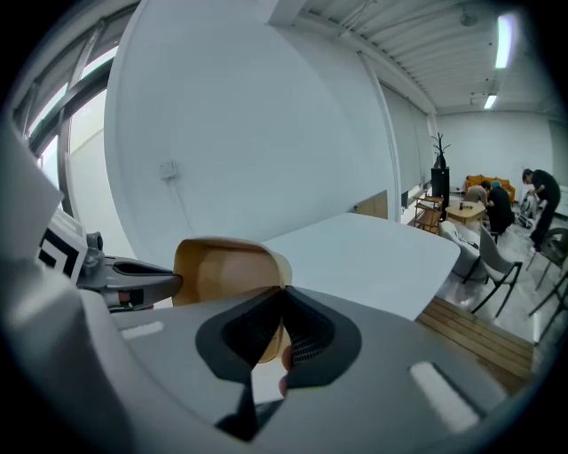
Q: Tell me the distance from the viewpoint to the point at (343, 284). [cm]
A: Approximately 29.9 centimeters.
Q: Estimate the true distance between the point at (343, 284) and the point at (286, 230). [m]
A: Approximately 0.538 meters.
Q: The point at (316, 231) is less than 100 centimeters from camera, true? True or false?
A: True.
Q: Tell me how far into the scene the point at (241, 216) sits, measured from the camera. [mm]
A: Approximately 693 millimeters.
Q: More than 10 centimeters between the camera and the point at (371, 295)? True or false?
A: True.
